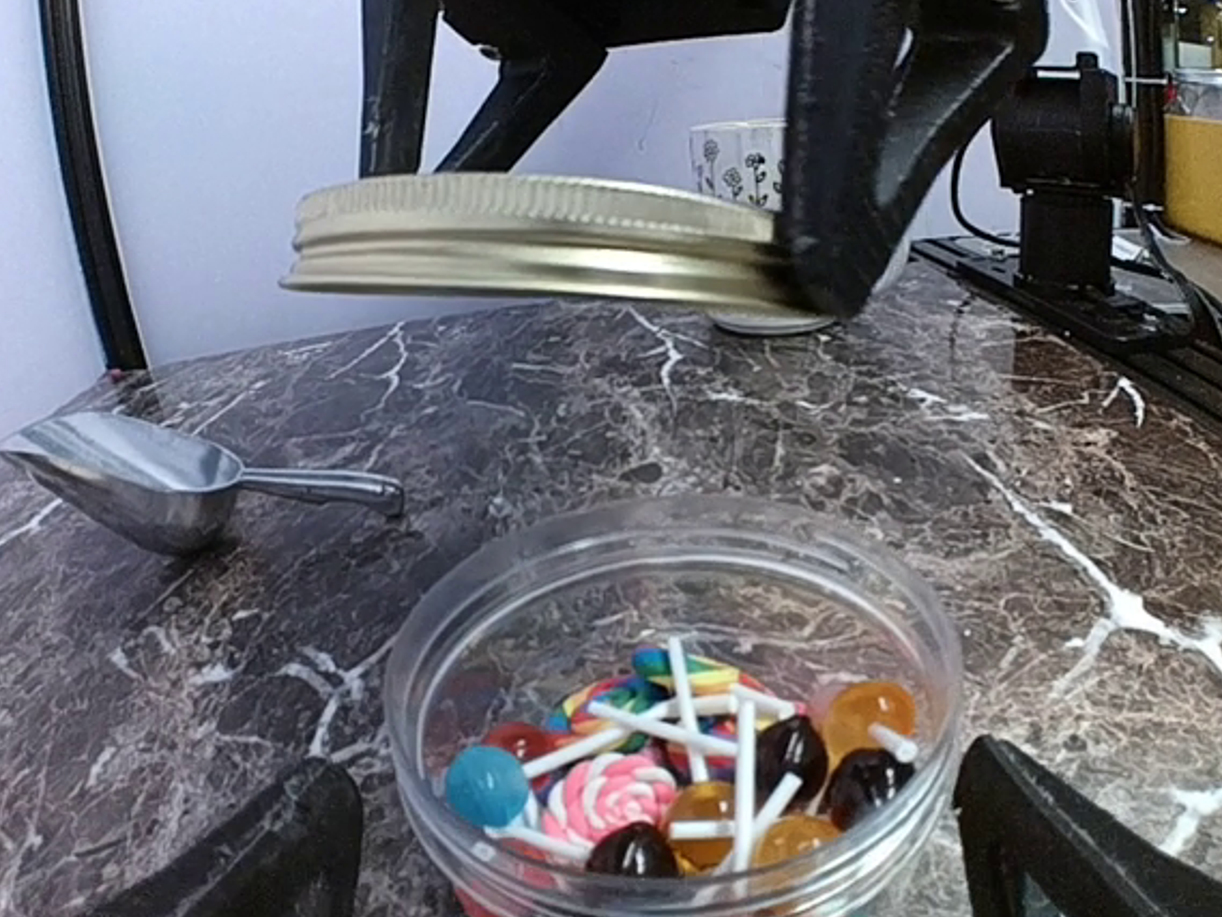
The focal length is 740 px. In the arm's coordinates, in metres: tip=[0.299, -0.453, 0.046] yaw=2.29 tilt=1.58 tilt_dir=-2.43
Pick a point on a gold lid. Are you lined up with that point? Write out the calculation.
Gold lid: pixel (462, 235)
Spot straight below the gripper: (666, 830)
Offset right in the image ≈ -0.013 m
Offset up in the image ≈ 0.010 m
Image right, in the arm's axes = (cos(yaw), sin(yaw)) = (cos(2.29), sin(2.29)) = (-0.659, 0.752)
Image up, in the arm's axes = (-sin(yaw), cos(yaw)) = (-0.752, -0.659)
Move = offset right * image right + offset up * image up = -0.013 * (-0.659, 0.752) + 0.010 * (-0.752, -0.659) = (0.001, -0.016) m
New position = tip + move = (0.299, -0.453) + (0.001, -0.016) = (0.300, -0.469) m
Length of the move = sqrt(0.001^2 + (-0.016)^2) = 0.016 m
Lined up (within 0.02 m)? 0.016 < 0.02, so yes
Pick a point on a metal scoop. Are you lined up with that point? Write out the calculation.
Metal scoop: pixel (157, 484)
Spot straight below the gripper: (666, 830)
Offset right in the image ≈ -0.180 m
Offset up in the image ≈ 0.132 m
Image right, in the arm's axes = (cos(yaw), sin(yaw)) = (cos(2.29), sin(2.29)) = (-0.659, 0.752)
Image up, in the arm's axes = (-sin(yaw), cos(yaw)) = (-0.752, -0.659)
Move = offset right * image right + offset up * image up = -0.180 * (-0.659, 0.752) + 0.132 * (-0.752, -0.659) = (0.019, -0.222) m
New position = tip + move = (0.299, -0.453) + (0.019, -0.222) = (0.318, -0.675) m
Length of the move = sqrt(0.019^2 + (-0.222)^2) = 0.223 m
Lined up (within 0.02 m)? 0.223 >= 0.02, so no
